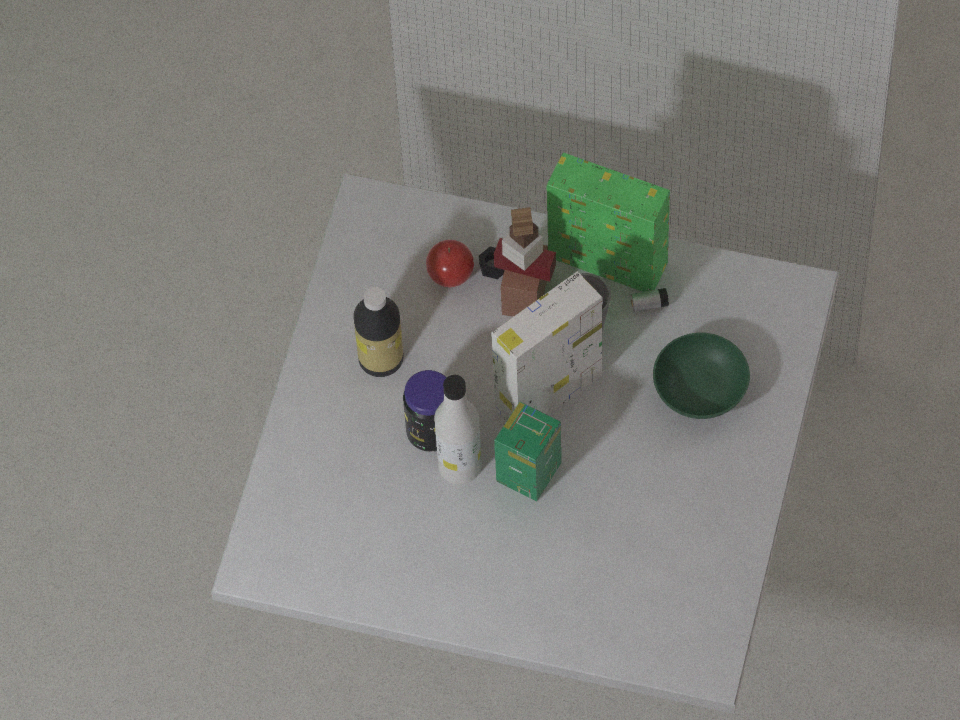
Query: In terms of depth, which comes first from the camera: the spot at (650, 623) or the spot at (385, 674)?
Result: The spot at (650, 623).
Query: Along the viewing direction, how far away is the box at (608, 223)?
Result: 5.27 metres.
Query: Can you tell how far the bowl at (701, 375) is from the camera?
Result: 5.32 metres.
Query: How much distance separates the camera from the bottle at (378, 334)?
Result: 5.23 metres.
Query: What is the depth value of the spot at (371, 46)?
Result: 6.54 metres.
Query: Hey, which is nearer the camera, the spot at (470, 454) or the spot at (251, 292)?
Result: The spot at (470, 454).
